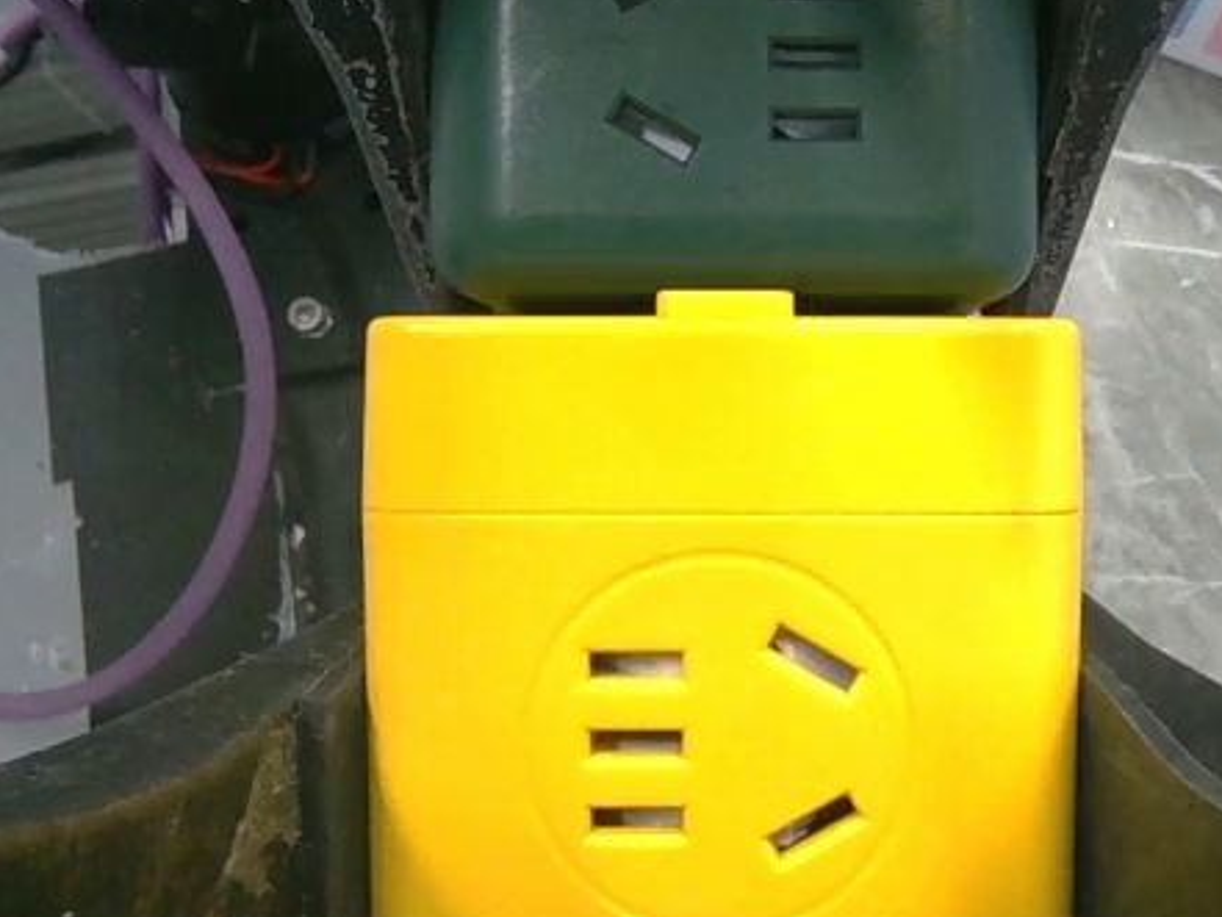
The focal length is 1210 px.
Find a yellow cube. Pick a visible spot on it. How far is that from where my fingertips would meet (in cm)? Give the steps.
Where the fingertips would meet: at (742, 572), depth ≈ 14.9 cm
Yellow cube: at (721, 502), depth ≈ 9.6 cm
Forward = object depth - fingertip depth = 9.6 - 14.9 = -5.3 cm
Right of the fingertips ≈ 0.0 cm
Down from the fingertips ≈ -1.2 cm
Total distance = sqrt(forward^2 + right^2 + down^2) = sqrt((-5.3)^2 + 0.0^2 + (-1.2)^2) = 5.4 cm
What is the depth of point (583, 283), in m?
0.107
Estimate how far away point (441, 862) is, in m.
0.096
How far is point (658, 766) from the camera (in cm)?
9.6
